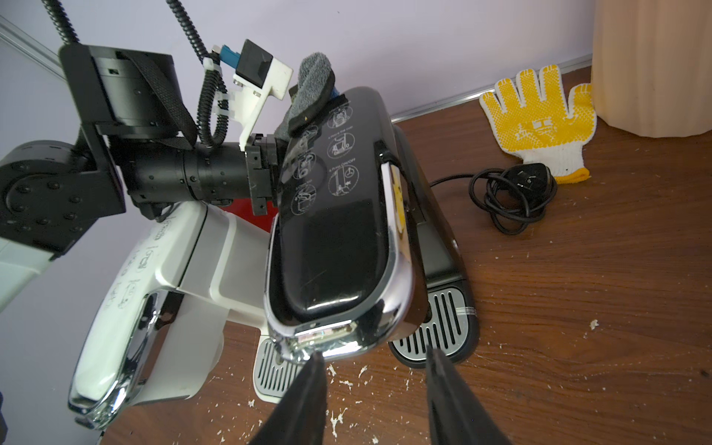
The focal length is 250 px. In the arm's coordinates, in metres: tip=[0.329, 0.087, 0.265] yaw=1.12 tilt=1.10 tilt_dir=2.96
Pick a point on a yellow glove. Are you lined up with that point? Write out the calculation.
Yellow glove: pixel (542, 132)
Going straight down, the gripper lands at: (469, 387)
Error right in the image: about 0.166 m
Error up in the image: about 0.297 m
Image right, in the arm's axes = (cos(yaw), sin(yaw)) = (cos(1.12), sin(1.12)) = (0.436, 0.900)
Image up, in the arm's axes = (-sin(yaw), cos(yaw)) = (-0.900, 0.436)
Move = error right * image right + error up * image up = 0.166 * (0.436, 0.900) + 0.297 * (-0.900, 0.436) = (-0.195, 0.279) m
New position = tip + move = (0.329, 0.087) + (-0.195, 0.279) = (0.134, 0.366) m
Distance to move = sqrt((-0.195)^2 + 0.279^2) = 0.340 m
Lined up (within 0.02 m)? 0.340 >= 0.02, so no
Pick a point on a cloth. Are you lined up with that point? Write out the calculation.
Cloth: pixel (310, 95)
Going straight down, the gripper lands at: (469, 387)
Error right in the image: about -0.050 m
Error up in the image: about 0.188 m
Image right, in the arm's axes = (cos(yaw), sin(yaw)) = (cos(1.12), sin(1.12)) = (0.436, 0.900)
Image up, in the arm's axes = (-sin(yaw), cos(yaw)) = (-0.900, 0.436)
Move = error right * image right + error up * image up = -0.050 * (0.436, 0.900) + 0.188 * (-0.900, 0.436) = (-0.191, 0.037) m
New position = tip + move = (0.329, 0.087) + (-0.191, 0.037) = (0.138, 0.124) m
Distance to move = sqrt((-0.191)^2 + 0.037^2) = 0.195 m
Lined up (within 0.02 m)? 0.195 >= 0.02, so no
